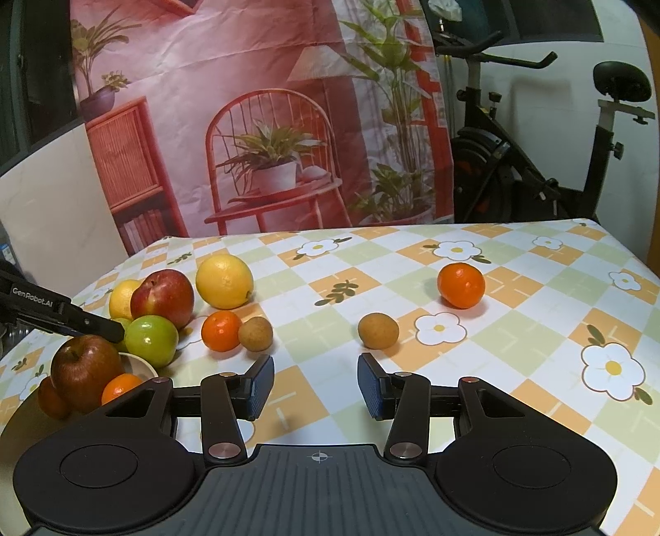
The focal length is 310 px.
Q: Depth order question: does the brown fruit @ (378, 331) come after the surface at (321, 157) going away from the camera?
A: no
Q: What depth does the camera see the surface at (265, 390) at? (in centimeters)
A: 12 cm
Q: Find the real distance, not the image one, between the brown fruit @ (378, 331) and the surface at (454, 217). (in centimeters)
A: 130 cm
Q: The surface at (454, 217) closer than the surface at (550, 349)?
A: no
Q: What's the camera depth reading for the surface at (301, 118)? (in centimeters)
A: 86 cm
